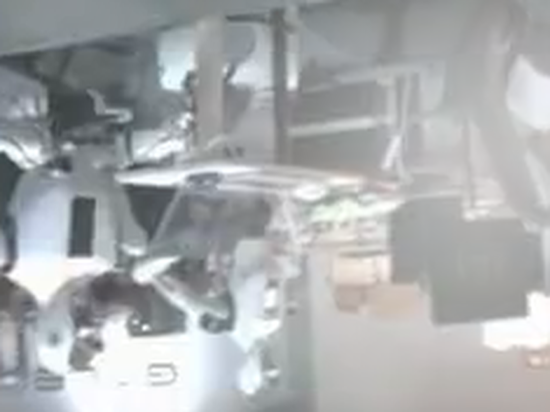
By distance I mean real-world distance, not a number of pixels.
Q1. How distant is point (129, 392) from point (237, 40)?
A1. 4.26 m

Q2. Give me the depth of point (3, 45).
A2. 0.84 m

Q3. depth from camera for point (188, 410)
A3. 6.64 m

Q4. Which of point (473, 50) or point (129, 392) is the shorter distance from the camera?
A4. point (473, 50)

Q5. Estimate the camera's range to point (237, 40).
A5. 3.08 m

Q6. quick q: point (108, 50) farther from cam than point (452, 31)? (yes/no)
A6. yes

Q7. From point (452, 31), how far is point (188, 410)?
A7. 5.43 m

